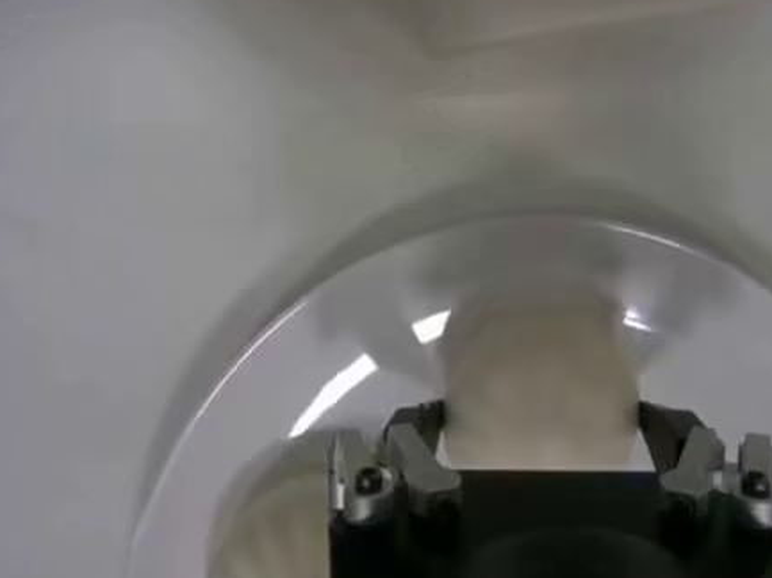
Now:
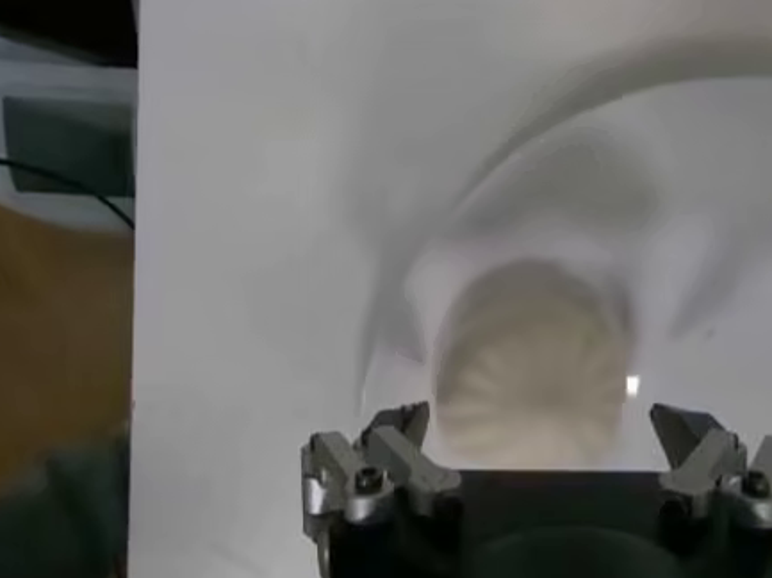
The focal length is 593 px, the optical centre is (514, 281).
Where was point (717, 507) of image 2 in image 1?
on the gripper
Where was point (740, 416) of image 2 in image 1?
hidden
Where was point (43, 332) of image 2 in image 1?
out of view
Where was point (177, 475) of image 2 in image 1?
out of view
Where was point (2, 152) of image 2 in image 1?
out of view
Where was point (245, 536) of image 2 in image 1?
out of view
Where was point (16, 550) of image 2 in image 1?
out of view
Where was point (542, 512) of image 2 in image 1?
on the gripper
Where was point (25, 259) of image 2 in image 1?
out of view
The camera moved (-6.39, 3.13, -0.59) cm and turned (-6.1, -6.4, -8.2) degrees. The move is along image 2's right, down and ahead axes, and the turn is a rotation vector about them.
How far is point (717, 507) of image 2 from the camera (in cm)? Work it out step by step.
Same point in image 1: it moves with the camera, so can't triangulate
Estimated depth ≈ 15.3 cm
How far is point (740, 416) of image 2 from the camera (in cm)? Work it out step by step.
Same point in image 1: hidden, so can't triangulate
Estimated depth ≈ 26.2 cm
